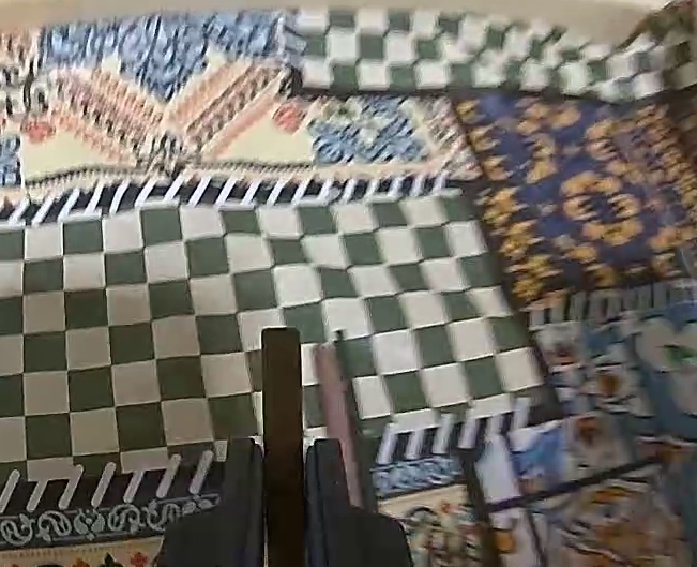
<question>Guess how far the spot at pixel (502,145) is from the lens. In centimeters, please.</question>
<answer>30.3</answer>
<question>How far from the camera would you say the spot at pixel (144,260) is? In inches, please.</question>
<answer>8.9</answer>
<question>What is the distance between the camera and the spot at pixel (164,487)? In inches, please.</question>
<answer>7.4</answer>
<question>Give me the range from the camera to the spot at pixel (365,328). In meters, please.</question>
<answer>0.232</answer>
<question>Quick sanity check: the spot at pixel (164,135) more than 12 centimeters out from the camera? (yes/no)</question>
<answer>yes</answer>
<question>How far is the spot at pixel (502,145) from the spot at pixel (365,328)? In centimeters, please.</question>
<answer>12.7</answer>
